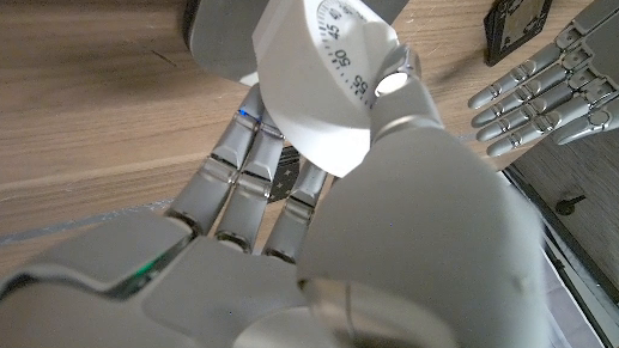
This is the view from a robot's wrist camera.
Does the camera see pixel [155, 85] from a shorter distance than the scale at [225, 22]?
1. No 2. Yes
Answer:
1
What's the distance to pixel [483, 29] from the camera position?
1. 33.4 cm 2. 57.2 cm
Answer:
1
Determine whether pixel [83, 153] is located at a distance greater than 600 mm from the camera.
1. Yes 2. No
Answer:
2
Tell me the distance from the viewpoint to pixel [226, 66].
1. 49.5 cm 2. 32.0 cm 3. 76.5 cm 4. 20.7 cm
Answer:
4
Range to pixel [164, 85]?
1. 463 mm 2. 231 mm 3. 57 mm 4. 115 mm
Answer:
2
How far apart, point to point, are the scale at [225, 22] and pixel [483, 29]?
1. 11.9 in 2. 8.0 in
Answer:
1
